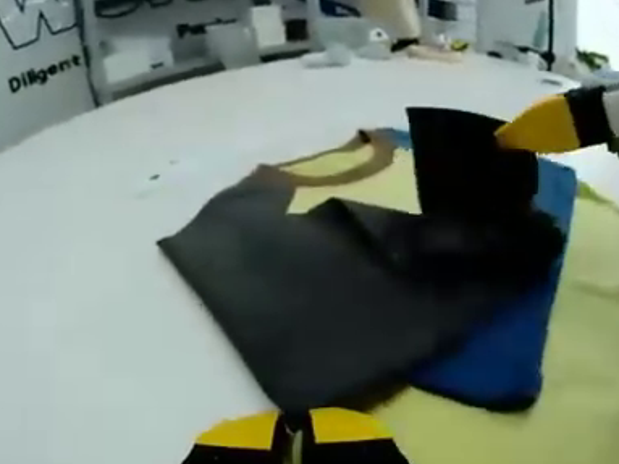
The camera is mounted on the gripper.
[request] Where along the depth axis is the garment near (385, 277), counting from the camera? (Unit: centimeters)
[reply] Its depth is about 17.2 cm.
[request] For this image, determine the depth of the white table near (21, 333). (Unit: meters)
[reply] Its depth is about 0.146 m.
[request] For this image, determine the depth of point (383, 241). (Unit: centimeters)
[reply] That's 18.8 cm.
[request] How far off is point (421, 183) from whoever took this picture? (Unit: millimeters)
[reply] Point (421, 183) sits about 198 mm away.
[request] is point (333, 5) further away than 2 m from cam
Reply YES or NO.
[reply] YES.
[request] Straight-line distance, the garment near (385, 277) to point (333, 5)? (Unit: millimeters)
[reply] Estimated: 3436 mm.
